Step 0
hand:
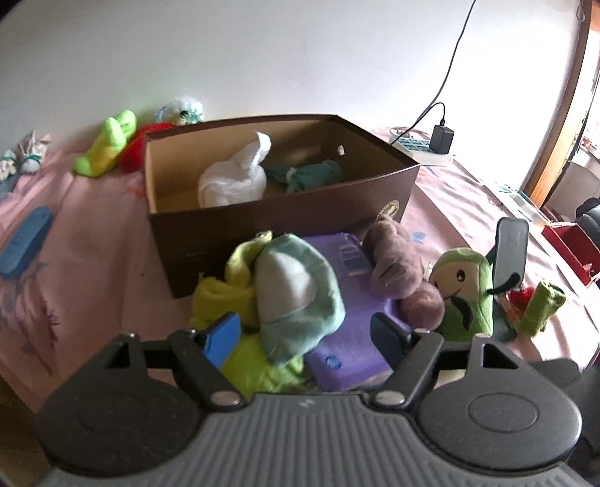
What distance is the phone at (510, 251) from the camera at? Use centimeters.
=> 26.0 cm
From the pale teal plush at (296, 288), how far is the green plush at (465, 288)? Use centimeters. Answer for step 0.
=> 17.0 cm
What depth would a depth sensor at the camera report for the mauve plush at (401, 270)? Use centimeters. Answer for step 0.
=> 20.6 cm
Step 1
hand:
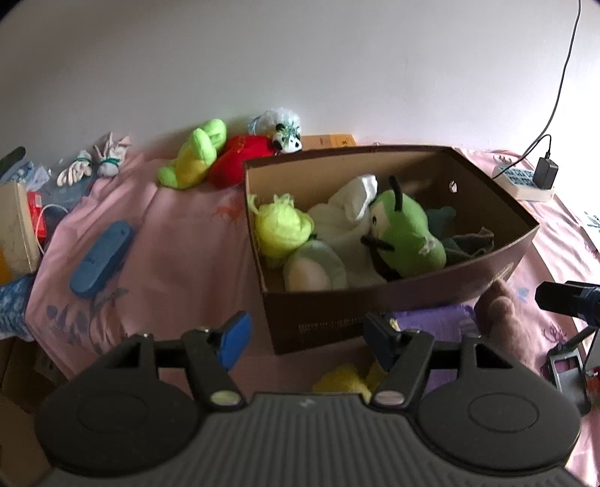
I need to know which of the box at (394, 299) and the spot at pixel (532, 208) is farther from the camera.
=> The spot at pixel (532, 208)
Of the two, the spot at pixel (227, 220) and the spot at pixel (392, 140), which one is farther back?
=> The spot at pixel (392, 140)
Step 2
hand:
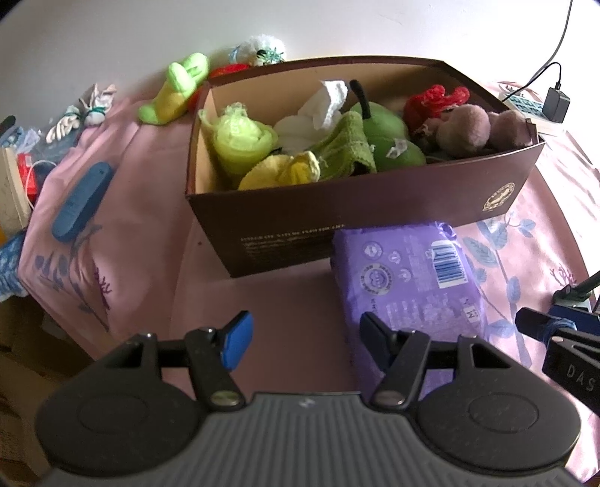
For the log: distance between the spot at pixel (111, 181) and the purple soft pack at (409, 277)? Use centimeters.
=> 42.9 cm
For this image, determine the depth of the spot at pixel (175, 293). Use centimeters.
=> 25.2 cm
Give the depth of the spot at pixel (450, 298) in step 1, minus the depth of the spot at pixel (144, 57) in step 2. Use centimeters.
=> -19.8 cm
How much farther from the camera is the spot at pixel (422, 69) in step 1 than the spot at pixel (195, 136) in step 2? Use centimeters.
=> 29.6 cm
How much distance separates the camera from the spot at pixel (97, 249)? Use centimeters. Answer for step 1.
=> 34.6 cm
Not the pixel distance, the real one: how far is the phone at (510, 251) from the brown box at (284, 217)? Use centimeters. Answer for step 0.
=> 25.4 cm
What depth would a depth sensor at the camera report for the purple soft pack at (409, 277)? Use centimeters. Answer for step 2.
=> 17.8 cm
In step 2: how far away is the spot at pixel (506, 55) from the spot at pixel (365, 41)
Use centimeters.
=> 38.4 cm
